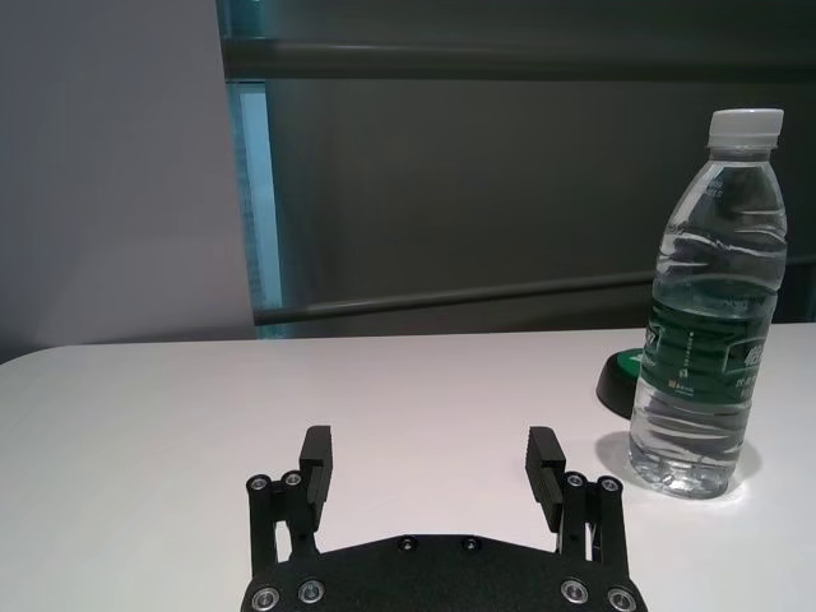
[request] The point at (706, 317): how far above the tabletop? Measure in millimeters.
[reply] Roughly 117 mm.
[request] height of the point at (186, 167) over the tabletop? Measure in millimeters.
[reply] Roughly 181 mm.
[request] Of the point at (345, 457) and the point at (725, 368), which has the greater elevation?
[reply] The point at (725, 368).
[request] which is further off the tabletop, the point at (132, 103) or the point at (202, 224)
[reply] The point at (132, 103).
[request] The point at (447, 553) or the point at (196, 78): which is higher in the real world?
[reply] The point at (196, 78).
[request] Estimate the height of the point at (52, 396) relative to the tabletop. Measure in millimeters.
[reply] Roughly 0 mm.
